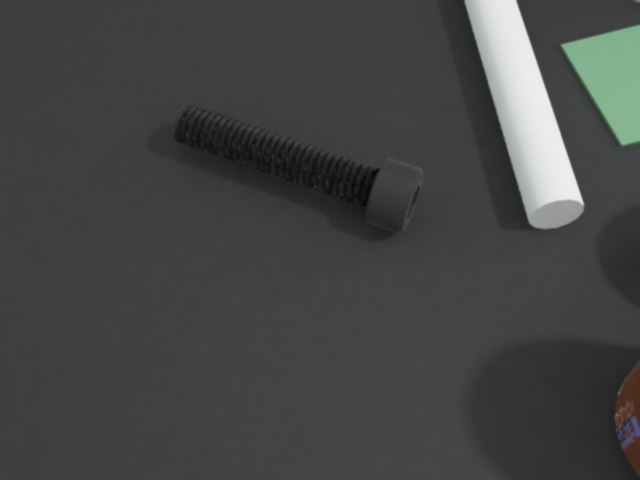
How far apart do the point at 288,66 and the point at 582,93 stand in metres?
0.152

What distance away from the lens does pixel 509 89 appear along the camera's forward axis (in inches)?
16.60

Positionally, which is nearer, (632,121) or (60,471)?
(60,471)

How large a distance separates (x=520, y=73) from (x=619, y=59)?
7.0 cm

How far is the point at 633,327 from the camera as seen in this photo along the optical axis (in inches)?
15.11

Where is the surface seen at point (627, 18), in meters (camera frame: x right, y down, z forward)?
(0.167, -0.120, 0.477)

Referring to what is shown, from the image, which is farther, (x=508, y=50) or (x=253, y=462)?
(x=508, y=50)

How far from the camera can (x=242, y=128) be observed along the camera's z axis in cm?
41.1

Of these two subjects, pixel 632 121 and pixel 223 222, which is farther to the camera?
pixel 632 121

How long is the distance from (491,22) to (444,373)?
0.602ft

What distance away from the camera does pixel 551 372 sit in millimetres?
373

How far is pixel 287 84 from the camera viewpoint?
1.487ft

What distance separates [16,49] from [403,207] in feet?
0.755

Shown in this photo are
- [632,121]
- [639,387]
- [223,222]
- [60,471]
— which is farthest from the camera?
[632,121]

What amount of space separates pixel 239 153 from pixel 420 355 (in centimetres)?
12.5

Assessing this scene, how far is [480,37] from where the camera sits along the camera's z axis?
0.448m

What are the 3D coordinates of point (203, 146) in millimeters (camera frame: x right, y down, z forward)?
(-55, -44, 416)

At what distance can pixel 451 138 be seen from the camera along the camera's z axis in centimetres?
43.6

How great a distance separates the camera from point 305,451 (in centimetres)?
35.6

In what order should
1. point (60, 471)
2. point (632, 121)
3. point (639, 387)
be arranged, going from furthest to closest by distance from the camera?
point (632, 121) → point (60, 471) → point (639, 387)

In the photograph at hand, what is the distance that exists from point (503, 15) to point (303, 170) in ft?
0.444

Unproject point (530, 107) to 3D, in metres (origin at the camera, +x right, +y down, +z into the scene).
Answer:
(0.099, -0.062, 0.413)

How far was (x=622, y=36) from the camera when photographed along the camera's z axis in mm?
467
